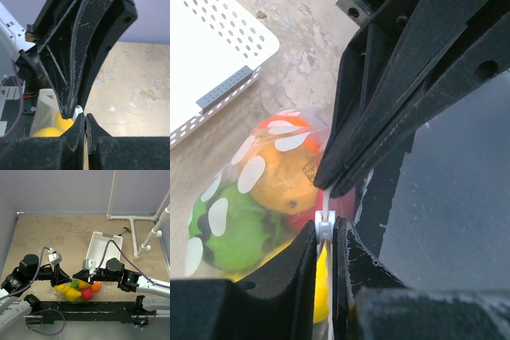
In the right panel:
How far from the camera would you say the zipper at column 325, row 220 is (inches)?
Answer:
Maybe 5.3 in.
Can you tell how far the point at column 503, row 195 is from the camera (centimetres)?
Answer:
I'd say 59.1 cm.
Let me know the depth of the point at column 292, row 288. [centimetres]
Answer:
It's about 6.9 cm away.
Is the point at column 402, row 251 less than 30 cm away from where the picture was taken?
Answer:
No.
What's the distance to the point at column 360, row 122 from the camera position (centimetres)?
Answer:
Close to 12.0 cm.
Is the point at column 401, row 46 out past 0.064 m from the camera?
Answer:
Yes.
